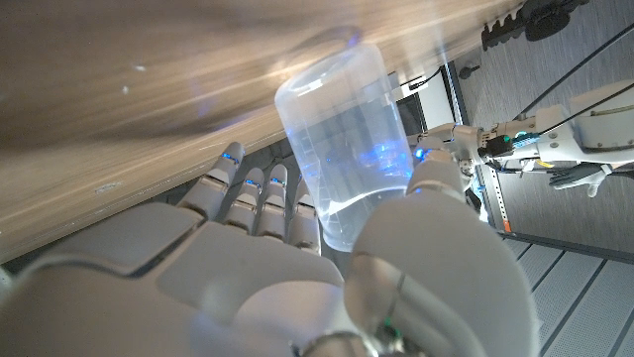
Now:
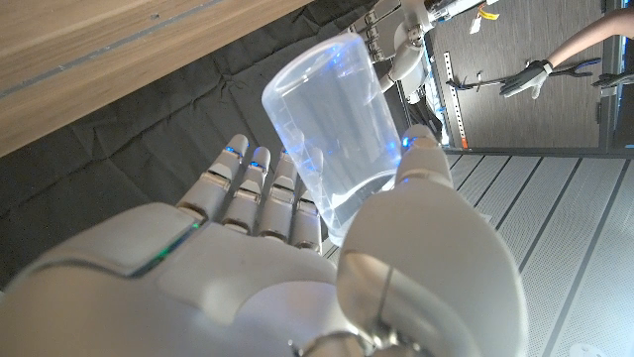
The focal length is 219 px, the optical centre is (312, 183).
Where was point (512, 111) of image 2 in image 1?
[563, 203]
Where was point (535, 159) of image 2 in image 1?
[596, 260]
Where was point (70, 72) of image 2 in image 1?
[172, 180]
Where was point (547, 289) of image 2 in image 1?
out of view
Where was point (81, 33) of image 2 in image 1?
[191, 167]
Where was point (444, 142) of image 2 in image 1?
[483, 221]
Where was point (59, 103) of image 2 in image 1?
[155, 192]
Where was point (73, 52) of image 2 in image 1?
[181, 174]
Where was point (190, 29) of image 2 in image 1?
[261, 143]
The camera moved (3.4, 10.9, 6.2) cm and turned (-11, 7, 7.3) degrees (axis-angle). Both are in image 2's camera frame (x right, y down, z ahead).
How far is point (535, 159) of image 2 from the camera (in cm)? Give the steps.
Same point in image 1: (596, 260)
Lens distortion: small, but non-square pixels can throw off triangulation
Depth: about 174.8 cm
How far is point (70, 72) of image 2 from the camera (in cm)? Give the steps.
Same point in image 1: (172, 180)
Lens distortion: small, but non-square pixels can throw off triangulation
Depth: about 33.6 cm
